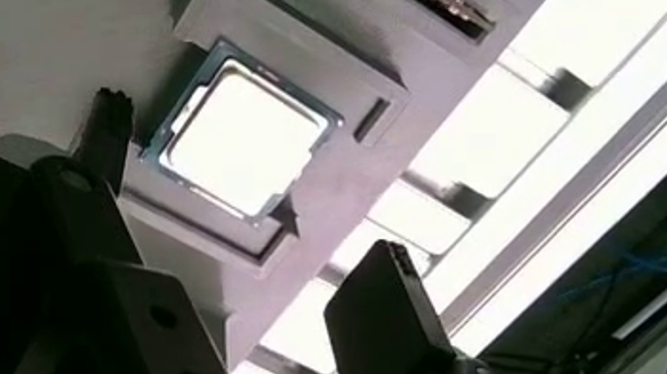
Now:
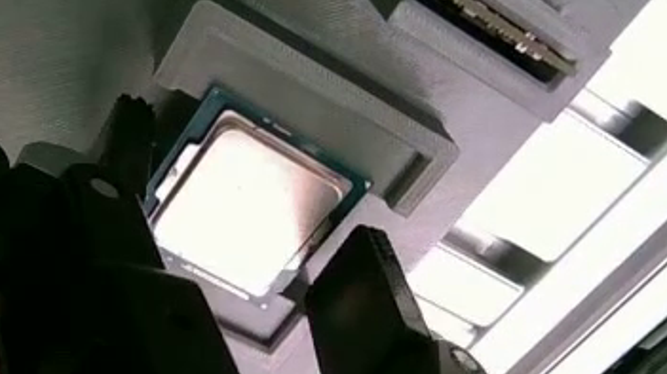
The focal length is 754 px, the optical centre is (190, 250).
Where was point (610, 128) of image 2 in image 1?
[541, 88]
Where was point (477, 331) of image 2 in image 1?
[433, 259]
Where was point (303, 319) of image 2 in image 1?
[288, 236]
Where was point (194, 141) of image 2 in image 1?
[203, 84]
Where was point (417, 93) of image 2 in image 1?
[379, 49]
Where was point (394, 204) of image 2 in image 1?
[361, 139]
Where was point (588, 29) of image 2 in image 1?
[512, 1]
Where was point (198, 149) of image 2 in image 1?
[206, 90]
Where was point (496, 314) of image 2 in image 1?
[448, 244]
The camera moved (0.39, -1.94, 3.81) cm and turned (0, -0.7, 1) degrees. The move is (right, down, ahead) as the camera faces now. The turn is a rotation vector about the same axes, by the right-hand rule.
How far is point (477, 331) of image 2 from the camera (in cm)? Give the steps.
Same point in image 1: (433, 259)
Lens distortion: small
With the camera's turn undone = (433, 259) rotated by (0, 0.7, -1) degrees = (443, 255)
Shift in y = 255 − 331 = -76 px
Pixels from centre = 255 − 250 = 5 px
Depth = (focal length × move down − pixels from centre × move ahead) / shift = (754 × (-1.94) − 5 × 3.81) / (-76) = (-1462.76 − 19.05) / (-76) = -1481.81 / (-76) = 19.5 cm
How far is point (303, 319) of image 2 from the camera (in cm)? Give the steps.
Same point in image 1: (288, 236)
Lens distortion: small
With the camera's turn undone = (288, 236) rotated by (0, 0.7, -1) degrees = (297, 234)
Shift in y = 234 − 319 = -85 px
Pixels from centre = 234 − 250 = -16 px
Depth = (focal length × move down − pixels from centre × move ahead) / shift = (754 × (-1.94) − (-16) × 3.81) / (-85) = (-1462.76 − (-60.96)) / (-85) = -1401.8 / (-85) = 16.5 cm
